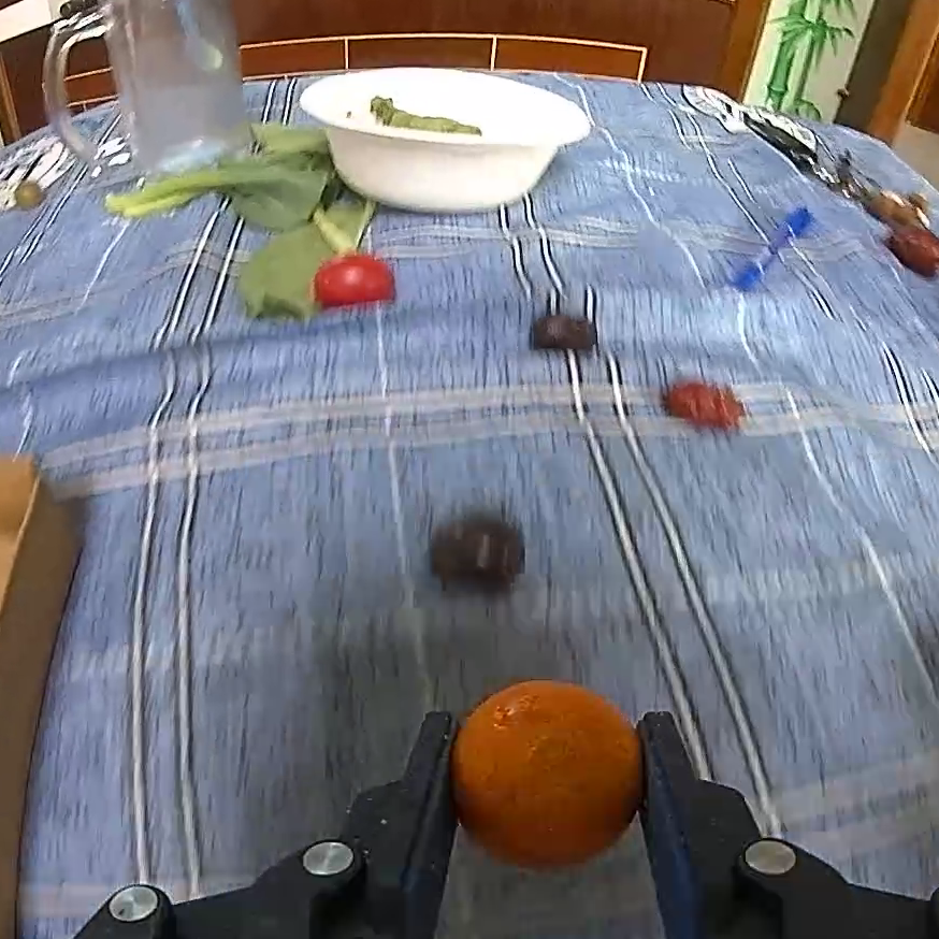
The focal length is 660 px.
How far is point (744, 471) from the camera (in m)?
0.23
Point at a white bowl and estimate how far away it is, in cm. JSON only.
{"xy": [446, 158], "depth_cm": 26.2}
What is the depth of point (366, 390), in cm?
22.6
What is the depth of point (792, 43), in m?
0.75
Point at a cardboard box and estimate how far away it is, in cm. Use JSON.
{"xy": [16, 588], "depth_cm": 13.7}
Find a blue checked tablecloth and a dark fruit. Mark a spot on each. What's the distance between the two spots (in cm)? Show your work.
Blue checked tablecloth: at (768, 523), depth ≈ 21.9 cm
Dark fruit: at (478, 552), depth ≈ 18.1 cm
Offset in the image plane ≈ 9.6 cm
Depth offset = 21.9 - 18.1 = 3.8 cm
Distance = √(offset in the image plane² + depth offset²) = √(9.6² + 3.8²) = 10.3 cm
